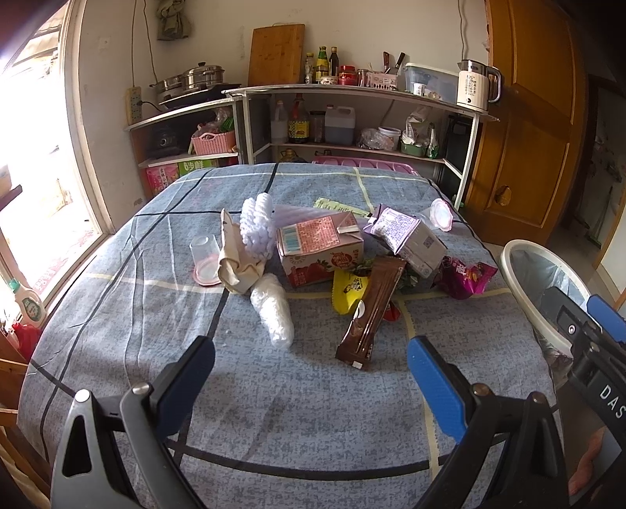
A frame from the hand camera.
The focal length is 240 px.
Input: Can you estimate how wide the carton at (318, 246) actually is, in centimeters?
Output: 6.9 cm
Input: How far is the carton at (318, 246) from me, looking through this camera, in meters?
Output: 0.196 m
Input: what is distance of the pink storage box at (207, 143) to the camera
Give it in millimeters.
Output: 926 mm
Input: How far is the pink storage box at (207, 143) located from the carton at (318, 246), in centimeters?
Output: 103.4 cm
